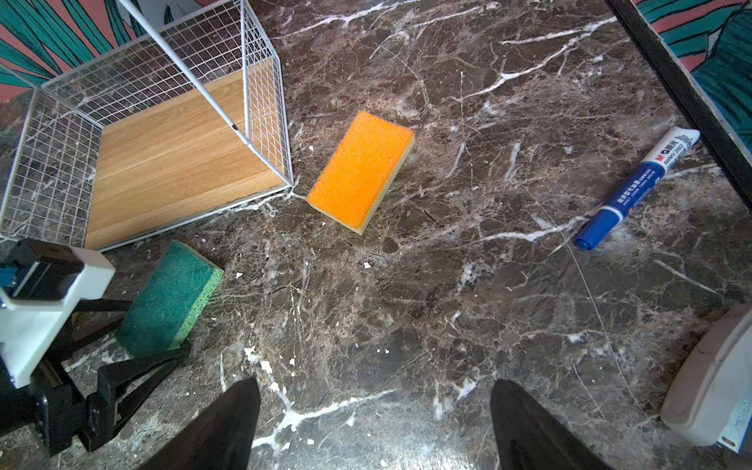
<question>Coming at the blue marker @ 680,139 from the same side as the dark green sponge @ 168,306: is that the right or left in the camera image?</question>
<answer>left</answer>
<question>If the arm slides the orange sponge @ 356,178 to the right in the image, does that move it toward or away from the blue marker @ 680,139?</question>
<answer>toward</answer>
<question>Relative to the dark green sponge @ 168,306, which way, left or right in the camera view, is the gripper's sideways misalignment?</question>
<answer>right</answer>
